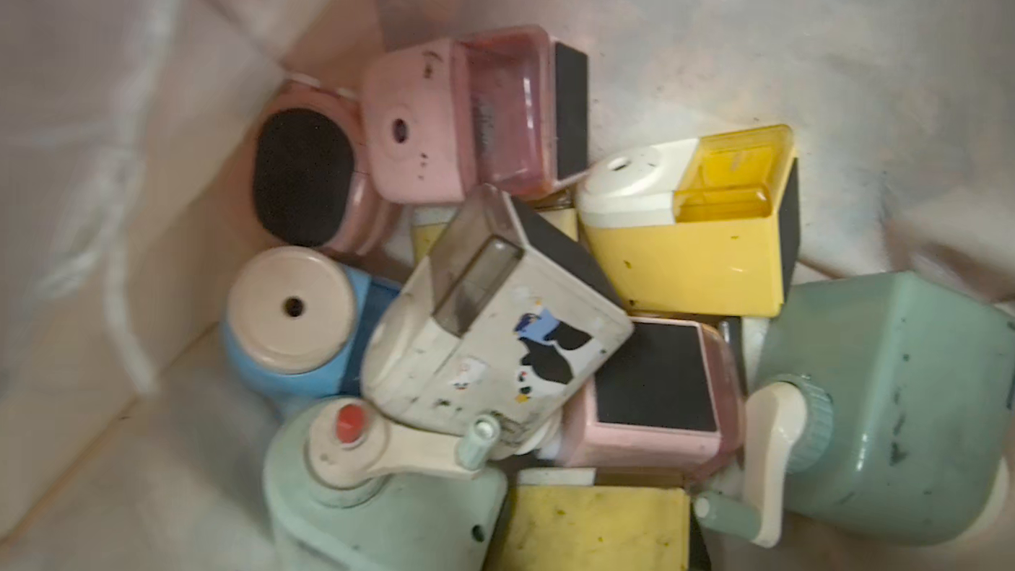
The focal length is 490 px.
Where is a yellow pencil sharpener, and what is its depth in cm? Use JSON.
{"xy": [684, 207], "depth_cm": 18.9}
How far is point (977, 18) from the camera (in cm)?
12.3
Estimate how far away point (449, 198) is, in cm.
17.9
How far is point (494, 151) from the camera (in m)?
0.179
